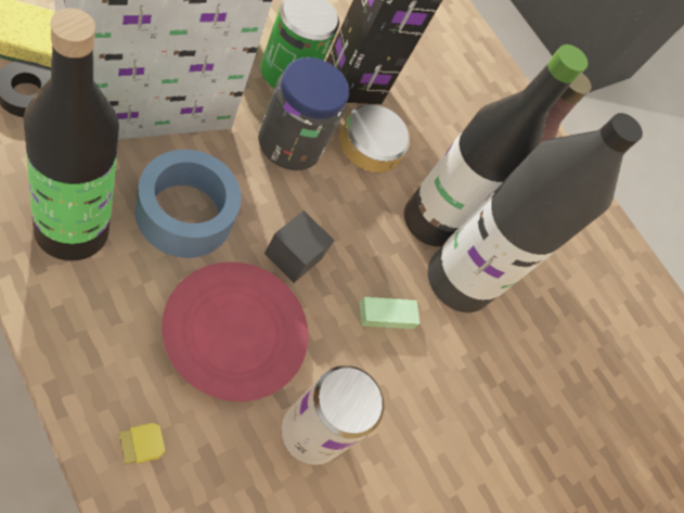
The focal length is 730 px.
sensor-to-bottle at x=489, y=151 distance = 29.1 in.
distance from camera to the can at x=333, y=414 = 24.7 in.
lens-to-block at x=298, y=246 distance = 30.7 in.
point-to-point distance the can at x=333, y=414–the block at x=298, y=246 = 8.4 in.
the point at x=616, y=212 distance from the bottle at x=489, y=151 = 14.6 in.
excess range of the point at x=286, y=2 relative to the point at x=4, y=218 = 4.4 in.
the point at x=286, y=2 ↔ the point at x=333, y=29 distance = 2.5 in.
